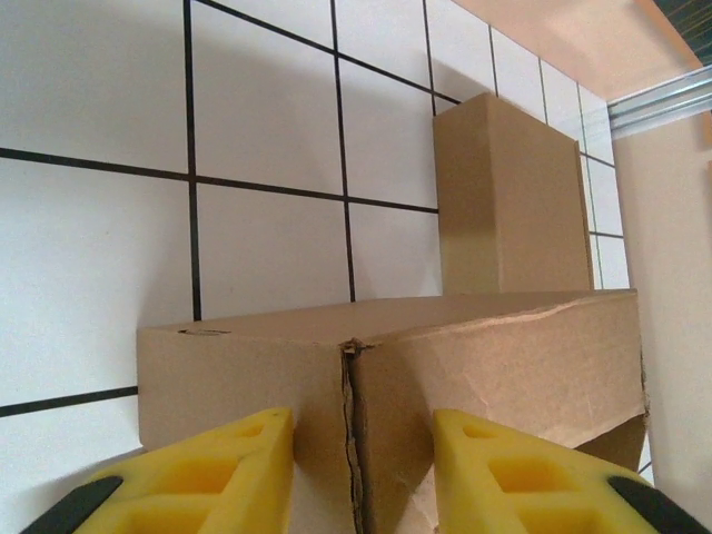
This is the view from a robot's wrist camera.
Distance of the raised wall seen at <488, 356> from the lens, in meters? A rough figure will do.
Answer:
Somewhere near 0.11 m.
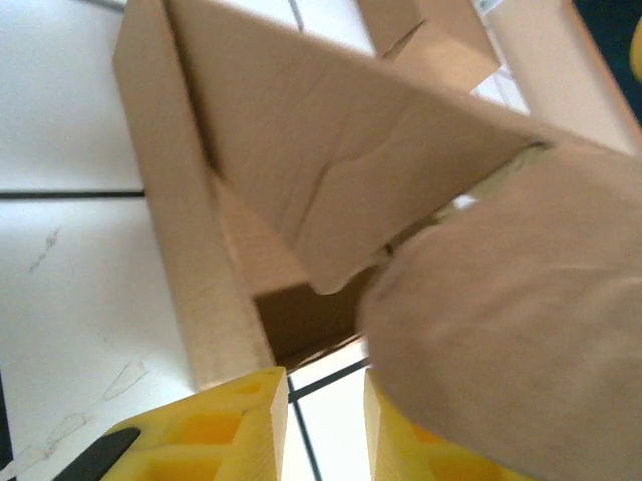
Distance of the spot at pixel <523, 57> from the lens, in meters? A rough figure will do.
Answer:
Somewhere near 0.67 m.
